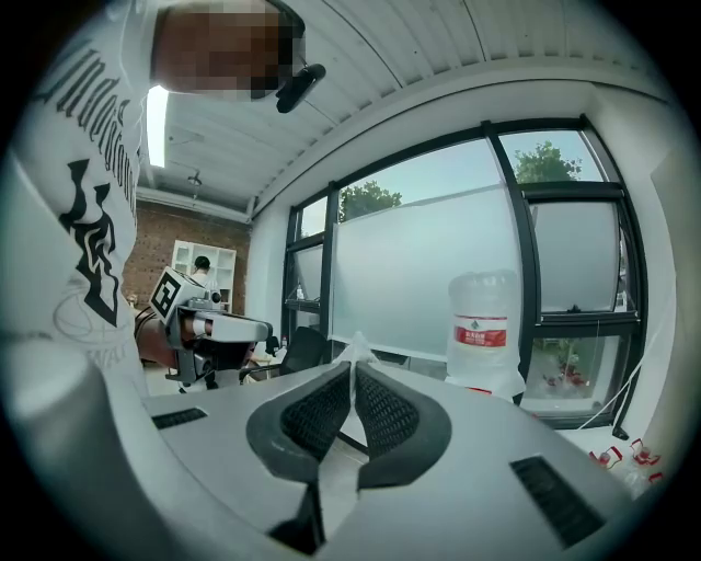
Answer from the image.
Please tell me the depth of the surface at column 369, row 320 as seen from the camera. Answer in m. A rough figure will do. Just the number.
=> 1.5
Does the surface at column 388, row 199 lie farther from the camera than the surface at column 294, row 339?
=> yep
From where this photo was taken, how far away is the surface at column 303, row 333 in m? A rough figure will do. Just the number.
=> 1.2
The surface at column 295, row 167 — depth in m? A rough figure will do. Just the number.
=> 1.8
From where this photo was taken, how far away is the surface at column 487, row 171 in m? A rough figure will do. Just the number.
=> 0.9
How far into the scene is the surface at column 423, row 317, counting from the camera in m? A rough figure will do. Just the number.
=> 1.2
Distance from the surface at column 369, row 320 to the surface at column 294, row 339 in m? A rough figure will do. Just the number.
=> 0.7
